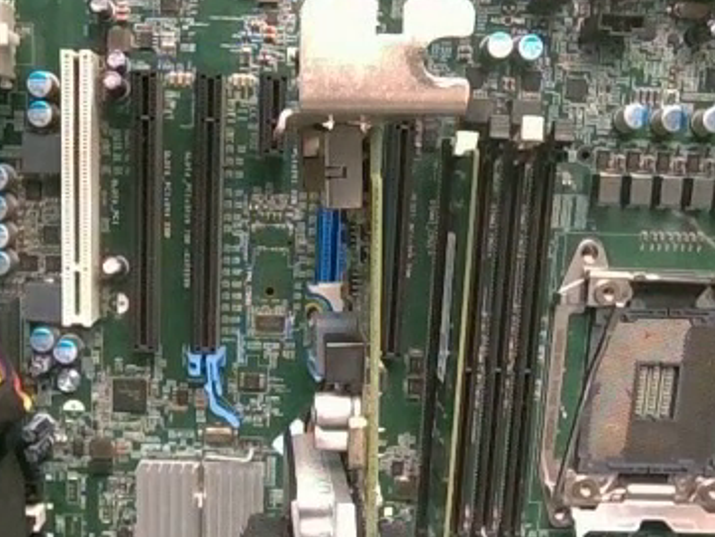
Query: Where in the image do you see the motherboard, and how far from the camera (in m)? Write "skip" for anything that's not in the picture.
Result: (242, 296), 0.26 m
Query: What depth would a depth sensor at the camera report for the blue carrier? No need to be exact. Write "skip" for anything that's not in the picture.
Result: skip
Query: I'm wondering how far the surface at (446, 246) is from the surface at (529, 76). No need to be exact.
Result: about 0.06 m
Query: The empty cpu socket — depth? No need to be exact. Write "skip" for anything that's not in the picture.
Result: about 0.28 m
